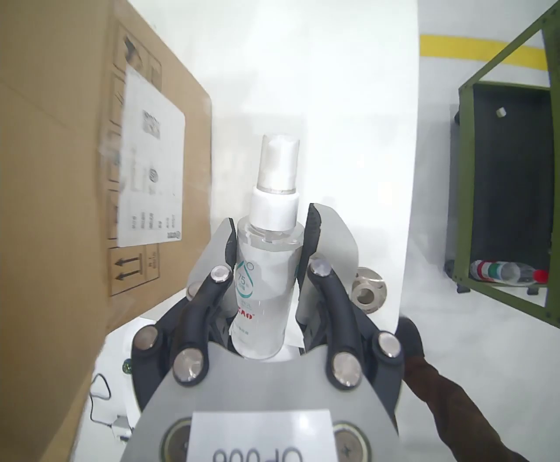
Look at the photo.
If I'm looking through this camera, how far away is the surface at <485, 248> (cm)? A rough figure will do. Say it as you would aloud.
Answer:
sixty-six centimetres
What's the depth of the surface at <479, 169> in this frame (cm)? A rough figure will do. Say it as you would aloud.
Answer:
sixty-five centimetres
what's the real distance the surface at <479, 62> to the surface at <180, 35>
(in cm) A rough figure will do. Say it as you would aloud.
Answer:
one hundred fifteen centimetres
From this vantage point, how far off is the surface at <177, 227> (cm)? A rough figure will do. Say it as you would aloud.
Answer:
twenty-one centimetres
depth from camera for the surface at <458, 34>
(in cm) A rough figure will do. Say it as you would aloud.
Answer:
seventy-four centimetres
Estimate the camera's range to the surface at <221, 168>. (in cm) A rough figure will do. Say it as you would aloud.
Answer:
twenty-seven centimetres
